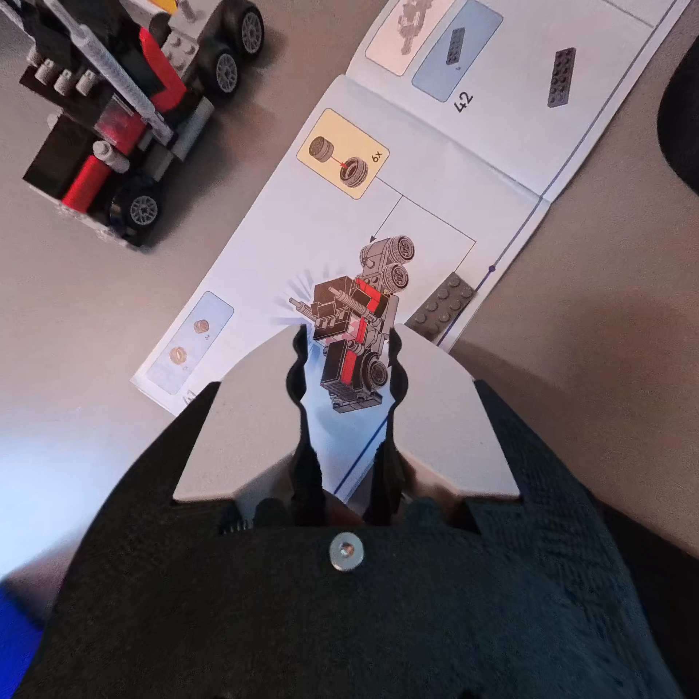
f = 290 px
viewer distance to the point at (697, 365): 6 inches
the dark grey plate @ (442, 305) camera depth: 6 inches
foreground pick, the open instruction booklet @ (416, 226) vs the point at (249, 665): the point at (249, 665)
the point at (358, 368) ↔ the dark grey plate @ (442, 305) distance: 2 inches
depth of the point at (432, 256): 6 inches
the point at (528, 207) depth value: 6 inches
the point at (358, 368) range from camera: 6 inches
